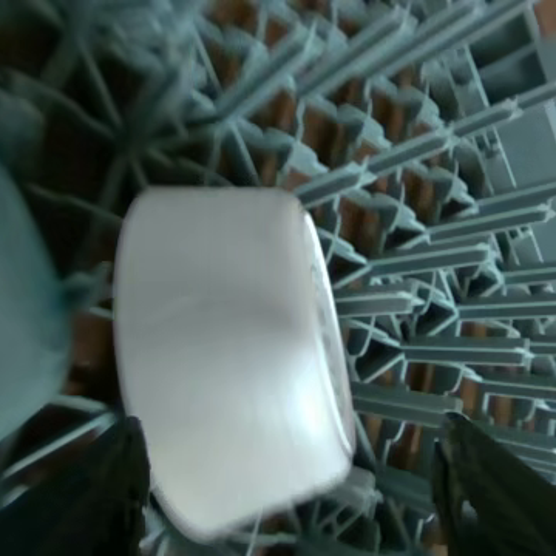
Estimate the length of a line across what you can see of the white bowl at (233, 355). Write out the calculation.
Actual size ~ 9.9 cm
Edges: (196, 189), (261, 515)
Size in pixels = sqrt((261 - 196)**2 + (515 - 189)**2) = 332 px
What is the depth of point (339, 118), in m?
0.291
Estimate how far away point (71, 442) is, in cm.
20.0
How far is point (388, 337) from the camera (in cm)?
29.0
